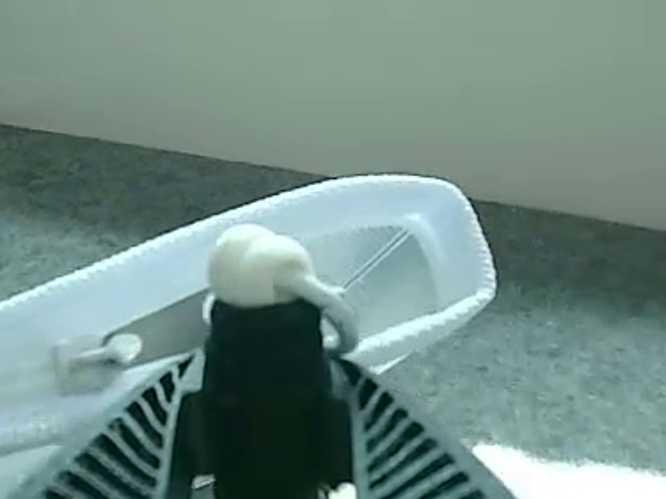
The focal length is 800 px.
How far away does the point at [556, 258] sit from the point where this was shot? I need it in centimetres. Approximately 50.5 centimetres
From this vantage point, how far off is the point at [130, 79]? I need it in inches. Approximately 20.0 inches
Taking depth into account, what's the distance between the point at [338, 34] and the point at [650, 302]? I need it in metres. Approximately 0.245 metres
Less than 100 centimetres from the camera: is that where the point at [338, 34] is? Yes
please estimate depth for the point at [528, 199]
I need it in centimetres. Approximately 53.5 centimetres
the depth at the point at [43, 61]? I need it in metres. Approximately 0.505 metres
